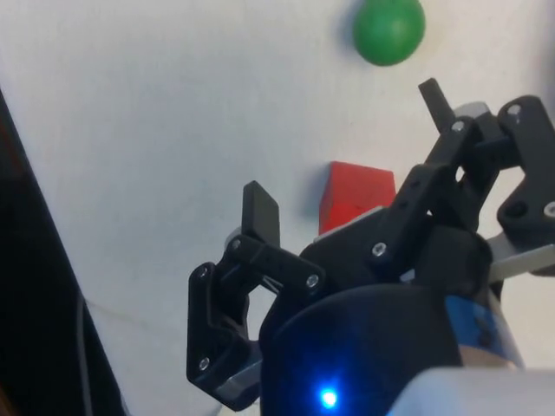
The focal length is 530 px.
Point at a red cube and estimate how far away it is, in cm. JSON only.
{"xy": [355, 194], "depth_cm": 38.6}
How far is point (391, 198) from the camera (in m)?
0.390
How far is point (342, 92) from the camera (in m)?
0.374
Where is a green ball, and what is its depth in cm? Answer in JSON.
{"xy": [389, 30], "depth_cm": 30.3}
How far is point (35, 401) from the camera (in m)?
1.015
